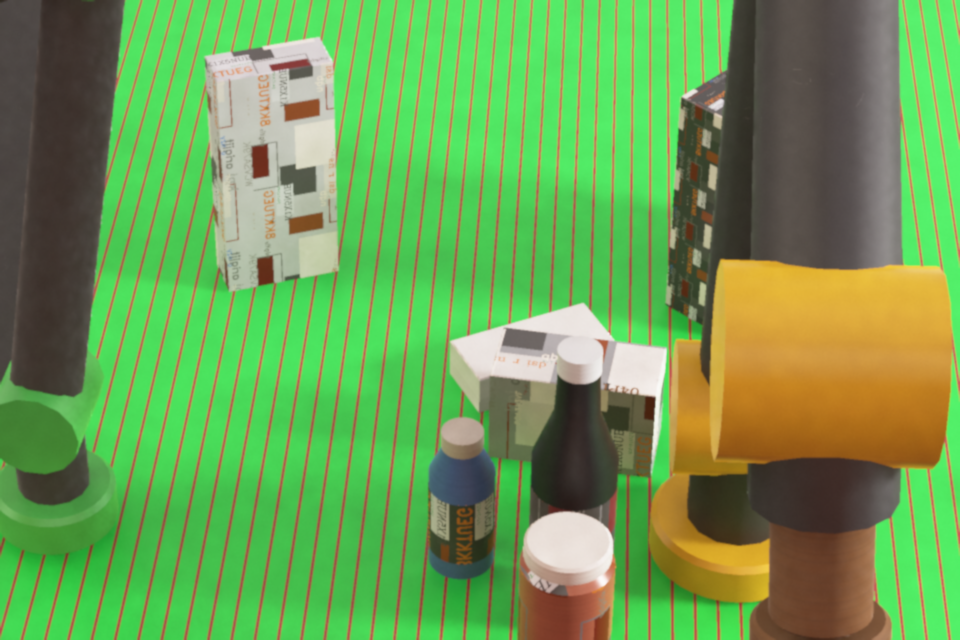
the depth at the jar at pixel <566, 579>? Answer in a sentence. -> The depth of the jar at pixel <566, 579> is 1.70m.
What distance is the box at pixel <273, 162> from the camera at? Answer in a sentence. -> Measured from the camera, the box at pixel <273, 162> is 2.08m away.
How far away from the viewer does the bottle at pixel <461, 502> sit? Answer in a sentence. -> From the lens, the bottle at pixel <461, 502> is about 1.83m away.
